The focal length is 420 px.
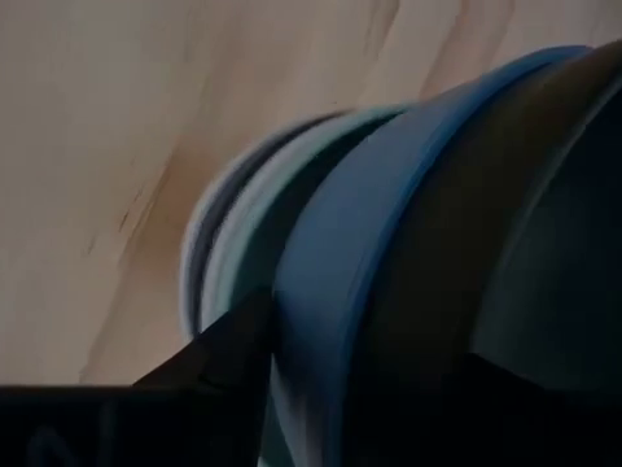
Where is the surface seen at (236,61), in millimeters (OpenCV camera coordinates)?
(-41, -94, 227)

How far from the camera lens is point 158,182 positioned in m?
0.22

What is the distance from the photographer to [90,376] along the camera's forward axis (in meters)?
0.22

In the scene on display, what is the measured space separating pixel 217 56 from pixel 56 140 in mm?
92

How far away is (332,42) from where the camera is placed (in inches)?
10.01

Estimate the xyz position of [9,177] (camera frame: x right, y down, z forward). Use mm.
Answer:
(-140, -26, 183)

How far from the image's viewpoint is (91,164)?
20.0 cm

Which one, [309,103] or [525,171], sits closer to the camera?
[525,171]

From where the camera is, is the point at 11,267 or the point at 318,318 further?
the point at 11,267

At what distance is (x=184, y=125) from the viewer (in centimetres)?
21.9

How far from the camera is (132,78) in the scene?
0.665 feet

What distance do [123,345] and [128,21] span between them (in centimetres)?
16.8

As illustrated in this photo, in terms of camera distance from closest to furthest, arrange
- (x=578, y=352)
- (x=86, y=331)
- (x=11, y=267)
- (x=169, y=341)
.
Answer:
(x=578, y=352) < (x=11, y=267) < (x=86, y=331) < (x=169, y=341)

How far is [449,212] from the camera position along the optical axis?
7.4 cm

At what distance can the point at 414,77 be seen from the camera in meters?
0.29

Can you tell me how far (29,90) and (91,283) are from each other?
9.7cm

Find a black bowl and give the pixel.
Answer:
(586,234)

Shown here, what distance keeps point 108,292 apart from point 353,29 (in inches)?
8.27
